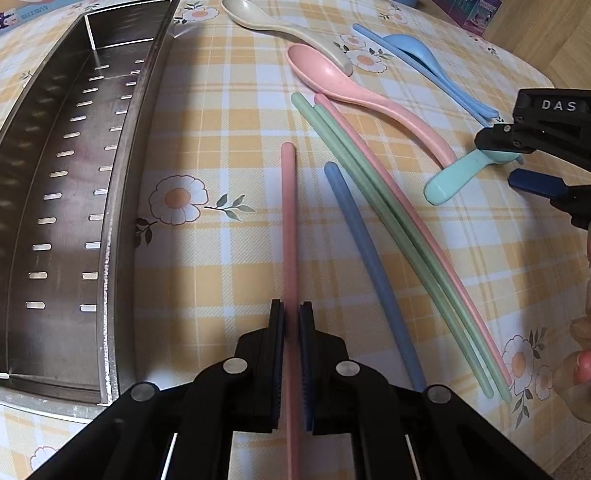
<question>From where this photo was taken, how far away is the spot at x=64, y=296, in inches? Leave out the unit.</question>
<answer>4.4</answer>
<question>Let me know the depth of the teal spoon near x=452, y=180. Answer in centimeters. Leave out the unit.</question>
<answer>17.1</answer>
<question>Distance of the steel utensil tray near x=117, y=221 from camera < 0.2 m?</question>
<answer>yes</answer>
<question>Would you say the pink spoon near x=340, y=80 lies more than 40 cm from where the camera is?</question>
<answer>no</answer>
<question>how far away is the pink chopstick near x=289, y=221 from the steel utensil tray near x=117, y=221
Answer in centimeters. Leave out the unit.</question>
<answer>8.3</answer>
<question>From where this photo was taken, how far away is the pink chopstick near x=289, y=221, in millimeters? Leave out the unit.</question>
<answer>151</answer>
